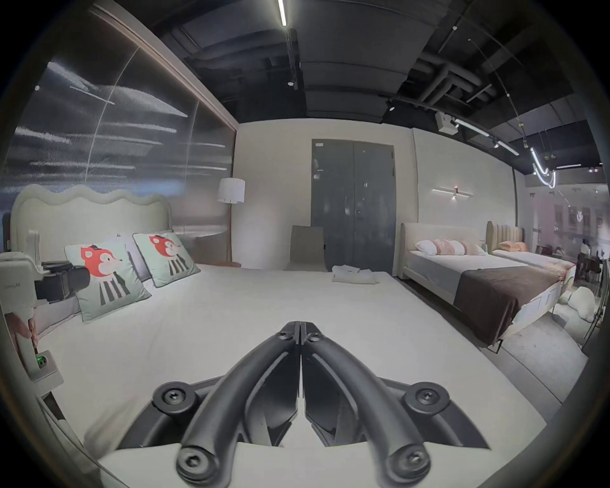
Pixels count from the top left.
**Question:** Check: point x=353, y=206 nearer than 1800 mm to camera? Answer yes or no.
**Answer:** no

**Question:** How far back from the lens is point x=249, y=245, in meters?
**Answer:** around 2.946 m

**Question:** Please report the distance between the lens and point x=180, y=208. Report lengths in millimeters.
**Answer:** around 1701 mm

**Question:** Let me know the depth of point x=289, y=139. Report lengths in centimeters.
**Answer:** around 276.6 cm

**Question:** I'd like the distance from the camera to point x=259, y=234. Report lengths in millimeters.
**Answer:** around 2926 mm

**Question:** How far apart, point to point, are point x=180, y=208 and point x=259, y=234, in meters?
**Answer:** around 1.400 m

